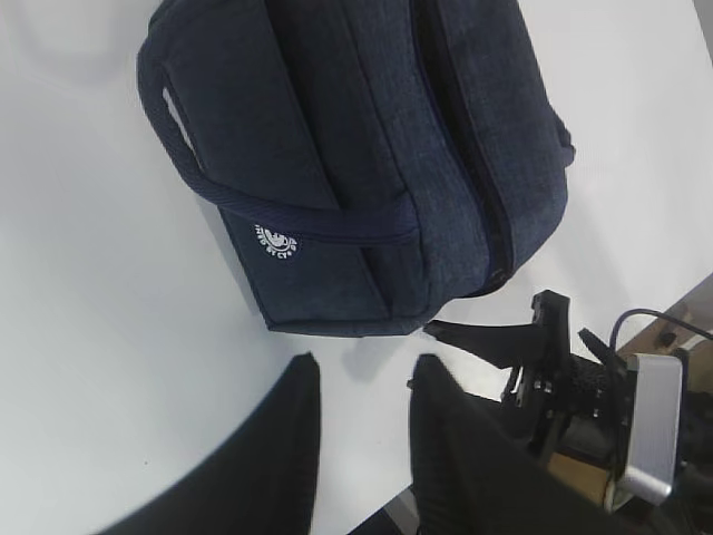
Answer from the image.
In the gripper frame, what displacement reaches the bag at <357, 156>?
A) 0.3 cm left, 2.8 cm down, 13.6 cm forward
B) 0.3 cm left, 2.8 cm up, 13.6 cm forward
B
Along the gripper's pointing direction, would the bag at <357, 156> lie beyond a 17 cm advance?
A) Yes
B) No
B
